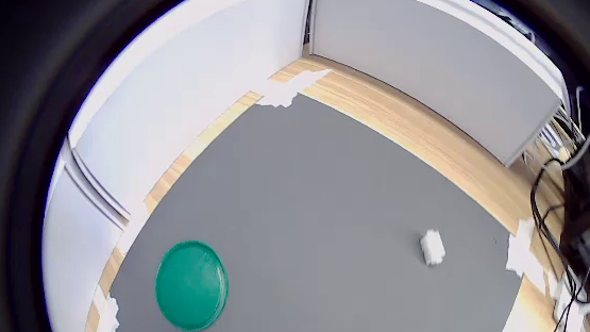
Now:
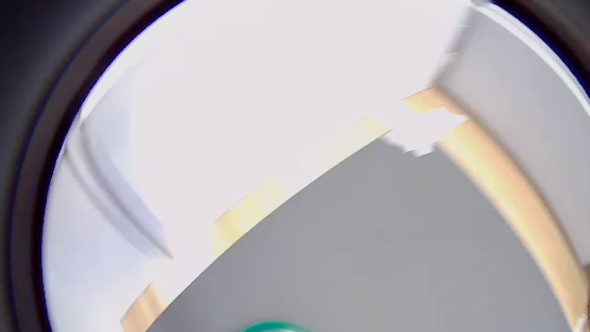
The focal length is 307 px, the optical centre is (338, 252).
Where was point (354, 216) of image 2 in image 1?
[233, 160]
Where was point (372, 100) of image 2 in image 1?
[246, 80]
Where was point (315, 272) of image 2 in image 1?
[208, 204]
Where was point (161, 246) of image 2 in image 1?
[118, 213]
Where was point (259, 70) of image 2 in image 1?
[155, 92]
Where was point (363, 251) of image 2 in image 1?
[239, 182]
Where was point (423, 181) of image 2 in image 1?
[288, 123]
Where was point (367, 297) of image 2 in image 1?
[243, 212]
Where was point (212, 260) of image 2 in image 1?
[149, 215]
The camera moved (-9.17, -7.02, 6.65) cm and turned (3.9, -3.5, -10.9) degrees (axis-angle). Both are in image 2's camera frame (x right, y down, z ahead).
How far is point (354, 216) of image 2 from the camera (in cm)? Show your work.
In image 1: (233, 160)
Lens distortion: too large to triangulate
Depth by eye ~ 25.0 cm
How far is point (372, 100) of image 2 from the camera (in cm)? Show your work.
In image 1: (246, 80)
Lens distortion: too large to triangulate
Depth by eye ~ 26.1 cm
